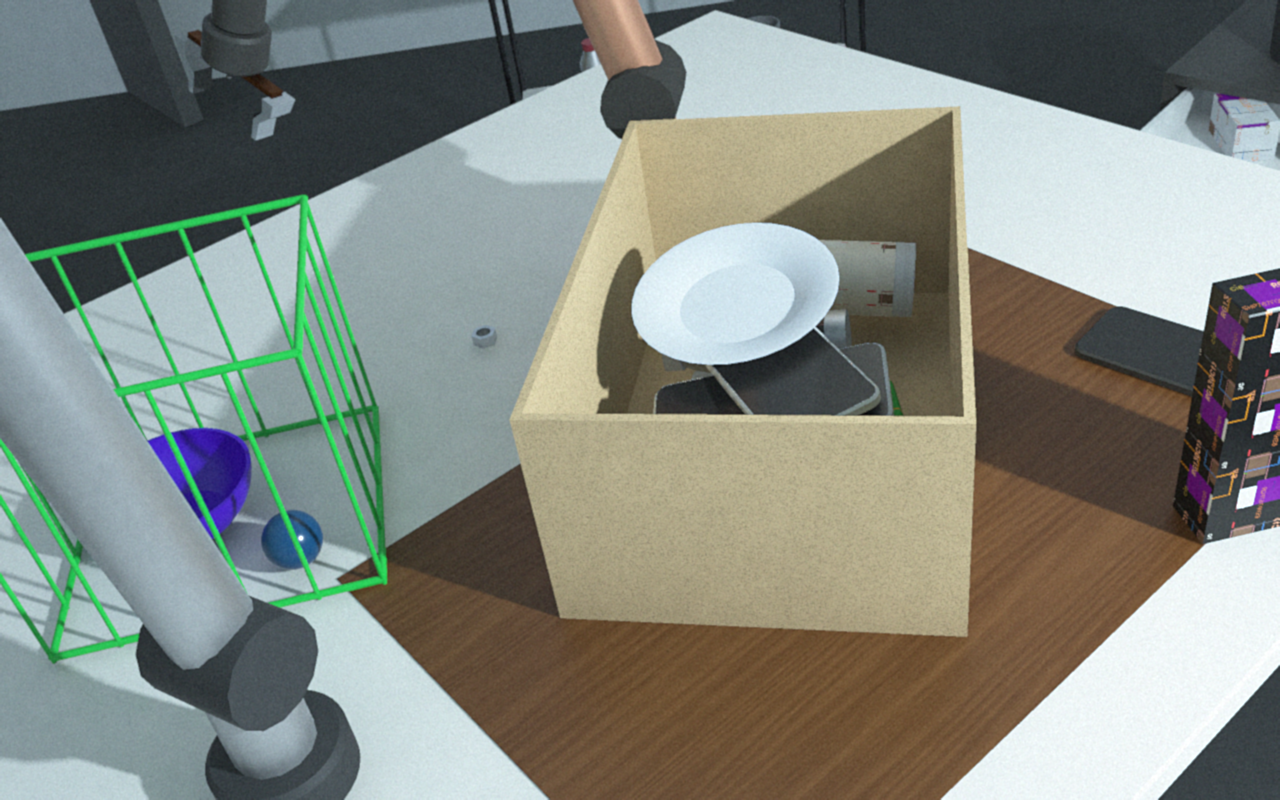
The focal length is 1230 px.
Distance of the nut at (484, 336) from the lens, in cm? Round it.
107 centimetres

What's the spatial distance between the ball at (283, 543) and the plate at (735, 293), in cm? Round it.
36 centimetres

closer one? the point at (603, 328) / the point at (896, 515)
The point at (896, 515)

